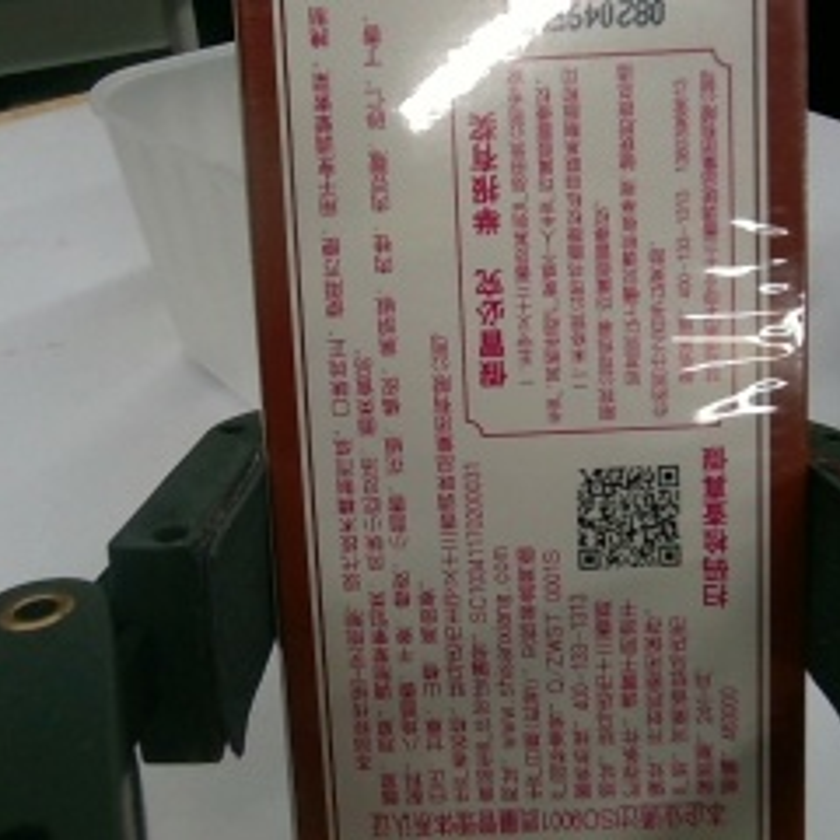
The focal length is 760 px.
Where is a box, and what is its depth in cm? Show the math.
Location: (526, 155)
Edge pixels: (267, 422), (802, 417)
Apparent size = √((802 − 267)² + (422 − 417)²) = 535 px
Actual size ≈ 5.2 cm
Distance from the camera = focal length × actual size ÷ apparent size = 760 × 5.2 ÷ 535 = 7.4 cm
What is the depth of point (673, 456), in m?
0.07
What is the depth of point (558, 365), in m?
0.07
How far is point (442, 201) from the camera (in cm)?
7.1
